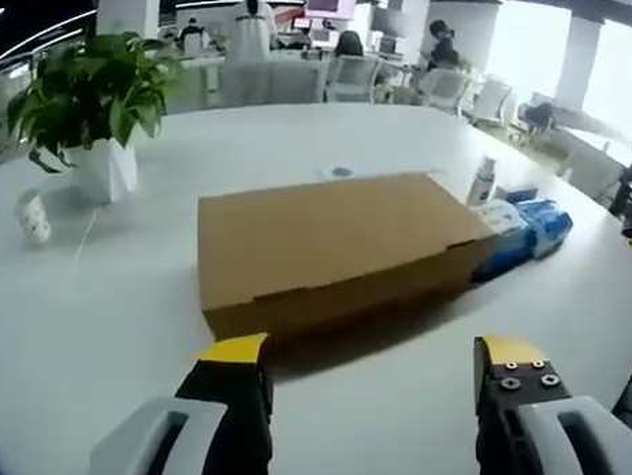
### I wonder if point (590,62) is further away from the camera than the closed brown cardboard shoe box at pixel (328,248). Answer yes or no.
yes

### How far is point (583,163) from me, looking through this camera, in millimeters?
About 1449 millimeters.

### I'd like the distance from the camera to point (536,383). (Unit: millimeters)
Estimated at 60 millimeters.

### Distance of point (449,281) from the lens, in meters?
0.295 meters, roughly.

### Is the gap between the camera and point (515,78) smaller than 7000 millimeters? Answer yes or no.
yes

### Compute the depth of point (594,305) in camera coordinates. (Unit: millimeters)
Close to 278 millimeters.

